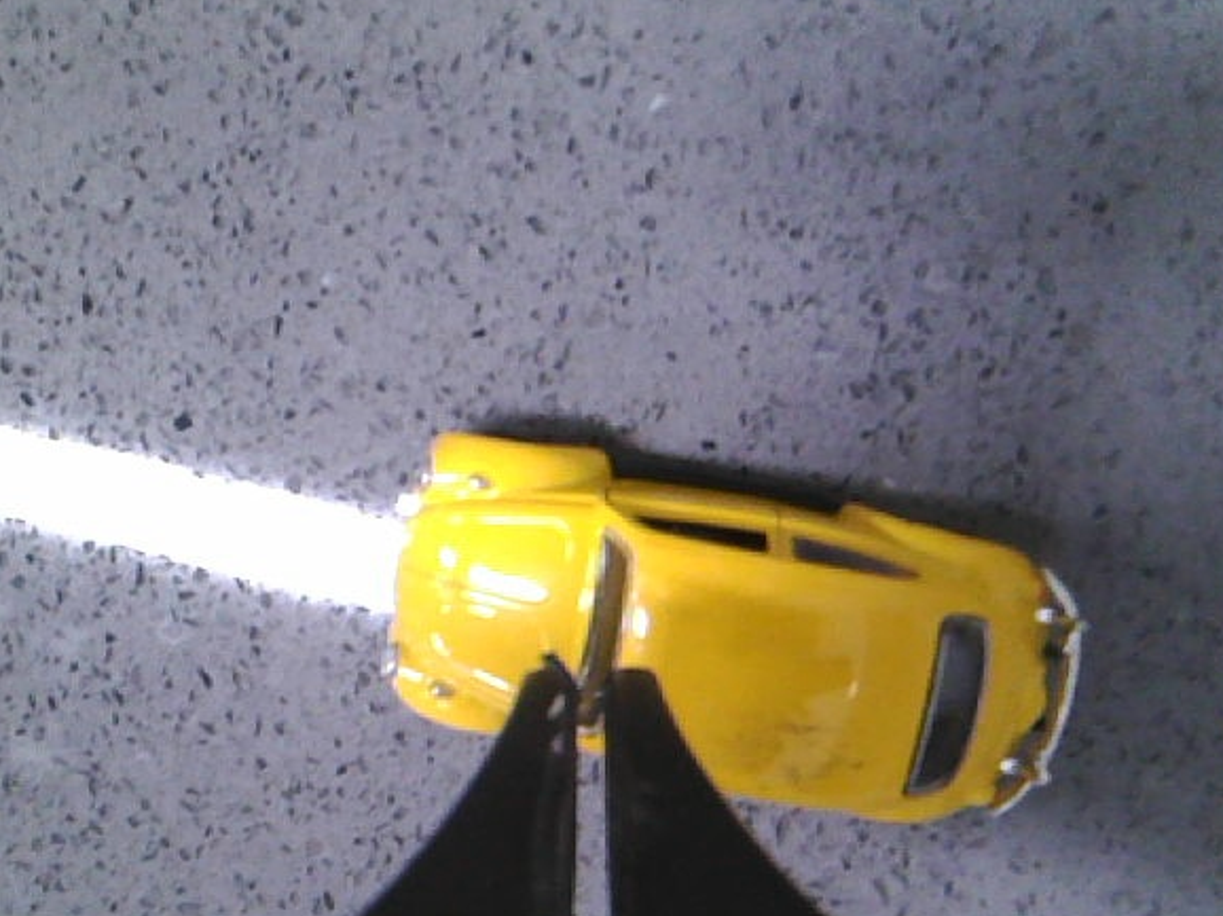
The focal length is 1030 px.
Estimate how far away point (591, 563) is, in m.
0.15
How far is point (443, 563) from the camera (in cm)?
16.1
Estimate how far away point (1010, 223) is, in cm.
17.2
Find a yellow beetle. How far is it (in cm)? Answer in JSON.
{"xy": [860, 661], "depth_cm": 14.2}
